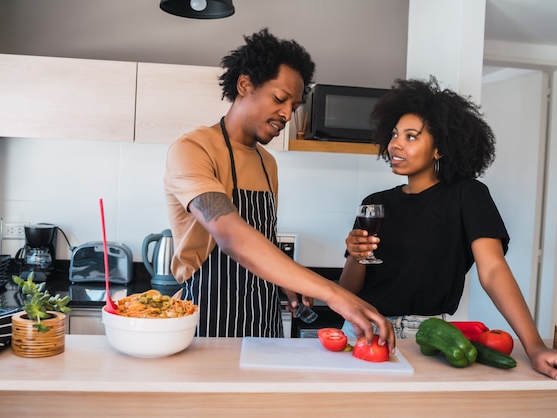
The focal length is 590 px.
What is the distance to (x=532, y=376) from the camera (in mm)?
1396

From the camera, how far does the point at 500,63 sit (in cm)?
355

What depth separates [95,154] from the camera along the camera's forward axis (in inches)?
128

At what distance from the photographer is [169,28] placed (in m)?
3.27

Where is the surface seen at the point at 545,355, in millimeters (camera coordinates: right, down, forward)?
(636, 349, 1420)

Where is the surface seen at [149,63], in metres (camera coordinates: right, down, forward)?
(-0.65, -0.73, 2.98)

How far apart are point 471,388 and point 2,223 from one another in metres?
2.72

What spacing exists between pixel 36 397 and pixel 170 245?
1.69 meters

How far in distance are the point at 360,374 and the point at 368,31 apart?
2.55 m

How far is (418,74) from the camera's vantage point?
3016mm

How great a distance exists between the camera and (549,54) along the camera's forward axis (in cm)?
357

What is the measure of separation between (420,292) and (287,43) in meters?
0.88

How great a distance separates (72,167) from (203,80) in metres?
0.92

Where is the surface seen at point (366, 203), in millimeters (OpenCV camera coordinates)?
(304, -19, 2058)

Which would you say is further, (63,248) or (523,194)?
(523,194)

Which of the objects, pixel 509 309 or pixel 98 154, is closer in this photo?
pixel 509 309

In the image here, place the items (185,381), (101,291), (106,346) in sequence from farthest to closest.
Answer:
(101,291), (106,346), (185,381)

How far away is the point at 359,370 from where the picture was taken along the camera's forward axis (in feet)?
4.42

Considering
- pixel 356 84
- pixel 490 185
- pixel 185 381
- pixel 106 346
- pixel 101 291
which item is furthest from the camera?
pixel 490 185

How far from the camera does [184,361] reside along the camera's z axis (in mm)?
1359

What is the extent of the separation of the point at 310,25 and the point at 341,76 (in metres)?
0.34

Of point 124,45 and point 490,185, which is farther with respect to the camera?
point 490,185

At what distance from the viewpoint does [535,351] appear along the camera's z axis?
4.79ft
